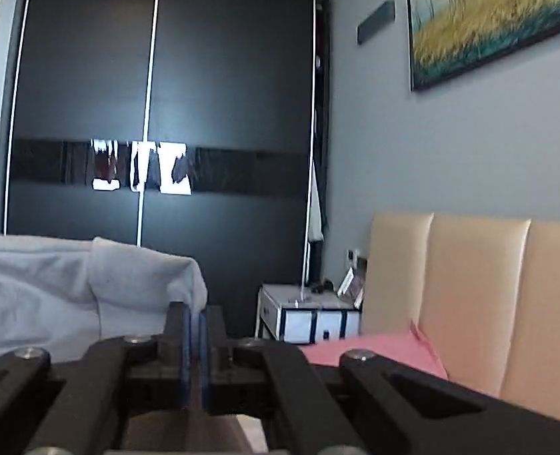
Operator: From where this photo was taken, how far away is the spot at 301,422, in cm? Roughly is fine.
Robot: 7 centimetres
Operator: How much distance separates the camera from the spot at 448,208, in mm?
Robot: 1578 millimetres
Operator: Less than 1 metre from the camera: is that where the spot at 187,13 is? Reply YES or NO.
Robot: NO
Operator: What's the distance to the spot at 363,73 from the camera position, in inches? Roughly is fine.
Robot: 91 inches
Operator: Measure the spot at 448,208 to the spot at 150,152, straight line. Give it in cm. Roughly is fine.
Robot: 163 centimetres
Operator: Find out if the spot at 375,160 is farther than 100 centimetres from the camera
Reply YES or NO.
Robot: YES
